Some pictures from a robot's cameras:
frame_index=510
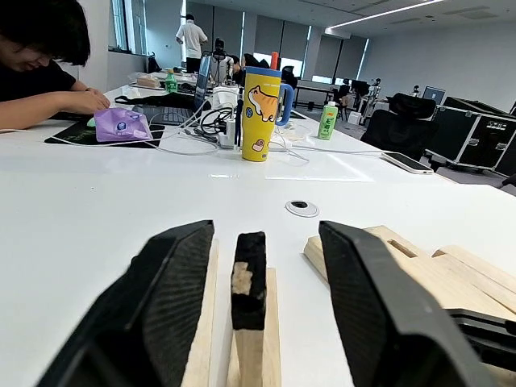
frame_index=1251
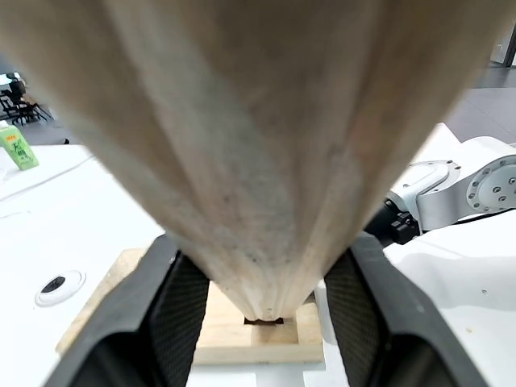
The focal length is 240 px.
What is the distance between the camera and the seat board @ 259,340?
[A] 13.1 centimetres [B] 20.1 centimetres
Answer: [B] 20.1 centimetres
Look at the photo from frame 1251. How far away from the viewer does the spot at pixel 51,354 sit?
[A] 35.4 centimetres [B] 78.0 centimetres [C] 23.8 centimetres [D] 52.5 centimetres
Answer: [C] 23.8 centimetres
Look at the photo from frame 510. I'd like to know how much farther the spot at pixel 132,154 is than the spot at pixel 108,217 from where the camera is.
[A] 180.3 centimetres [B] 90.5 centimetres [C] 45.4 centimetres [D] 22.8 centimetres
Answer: [D] 22.8 centimetres
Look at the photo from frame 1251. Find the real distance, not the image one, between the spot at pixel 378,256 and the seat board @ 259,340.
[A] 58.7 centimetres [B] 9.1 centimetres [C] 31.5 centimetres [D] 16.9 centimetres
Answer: [D] 16.9 centimetres
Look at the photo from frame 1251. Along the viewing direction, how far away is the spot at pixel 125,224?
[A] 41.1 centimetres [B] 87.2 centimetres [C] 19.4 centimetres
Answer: [A] 41.1 centimetres
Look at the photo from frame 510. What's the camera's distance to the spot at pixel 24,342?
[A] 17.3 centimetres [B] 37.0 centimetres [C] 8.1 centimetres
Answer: [A] 17.3 centimetres
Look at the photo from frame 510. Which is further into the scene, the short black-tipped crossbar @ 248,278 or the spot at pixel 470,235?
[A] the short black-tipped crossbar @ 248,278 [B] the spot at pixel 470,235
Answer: [B] the spot at pixel 470,235
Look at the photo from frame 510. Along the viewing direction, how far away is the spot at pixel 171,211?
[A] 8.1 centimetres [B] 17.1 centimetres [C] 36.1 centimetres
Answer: [C] 36.1 centimetres
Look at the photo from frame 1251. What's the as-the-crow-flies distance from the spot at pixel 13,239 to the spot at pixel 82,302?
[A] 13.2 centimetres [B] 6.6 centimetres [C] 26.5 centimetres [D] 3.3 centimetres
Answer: [C] 26.5 centimetres
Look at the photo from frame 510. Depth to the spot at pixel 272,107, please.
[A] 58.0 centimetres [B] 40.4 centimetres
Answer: [A] 58.0 centimetres
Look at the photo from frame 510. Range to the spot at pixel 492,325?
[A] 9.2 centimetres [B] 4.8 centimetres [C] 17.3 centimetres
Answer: [C] 17.3 centimetres
